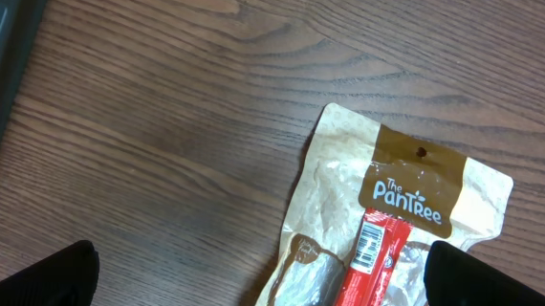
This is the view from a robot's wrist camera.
Suppose the photo is turned upside down. Does the snack pouch end up nearer the top than the barcode?
No
The snack pouch never gets reached by a sideways scan starting at the image centre if the scan goes which way, left or right?
Left
From the camera's view, to which side is the gripper displaced from the barcode, right or left?
Left
